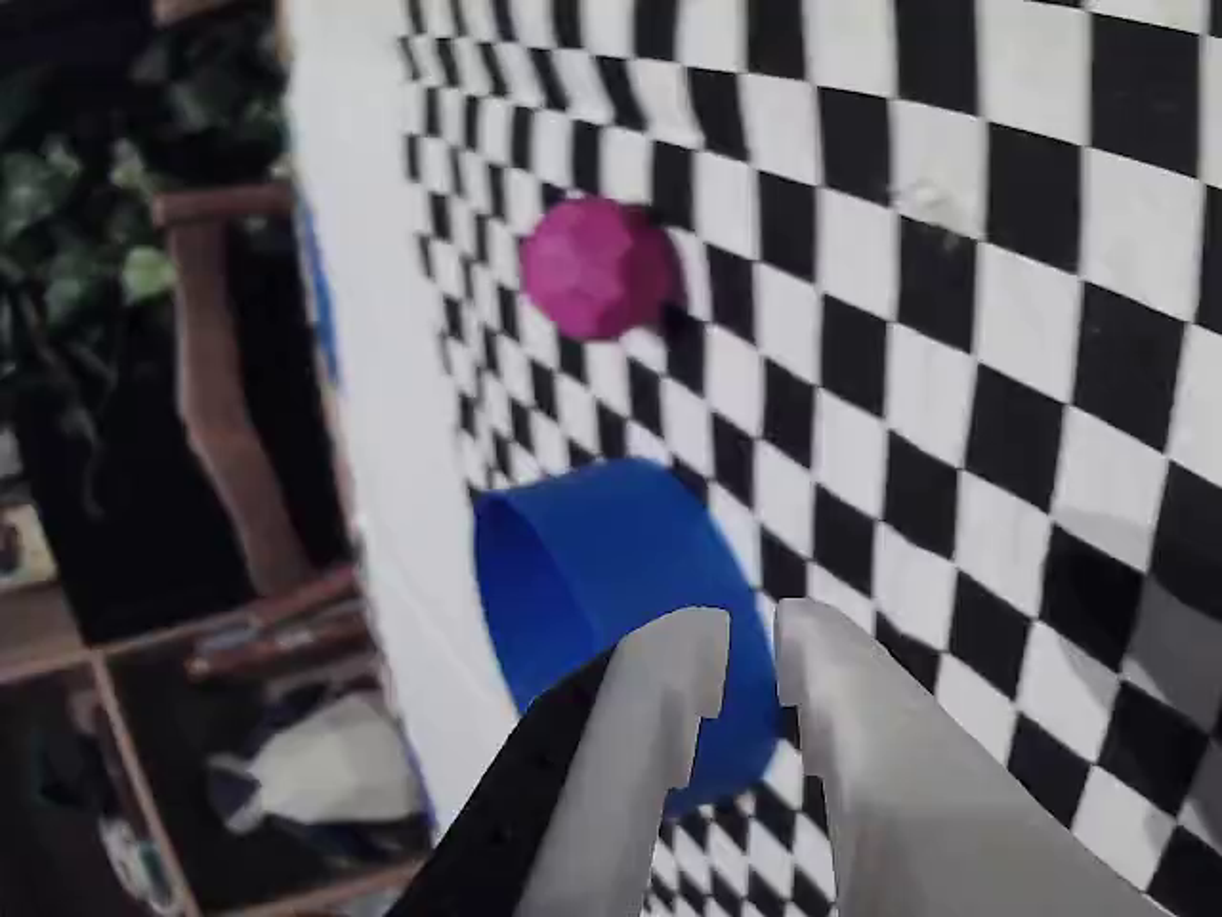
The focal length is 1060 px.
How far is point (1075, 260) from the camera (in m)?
0.141
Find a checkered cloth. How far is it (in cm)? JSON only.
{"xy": [930, 383], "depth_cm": 17.6}
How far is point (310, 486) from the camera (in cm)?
82.1
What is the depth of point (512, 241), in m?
0.312
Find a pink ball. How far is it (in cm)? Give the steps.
Pixel: (600, 277)
Edges: (548, 213), (650, 321)
Apparent span = √((650 − 548)² + (321 − 213)²) = 149 px
True span ≈ 3.4 cm
Distance = focal length × true span / apparent span = 1060 × 3.4 / 149 = 24.2 cm
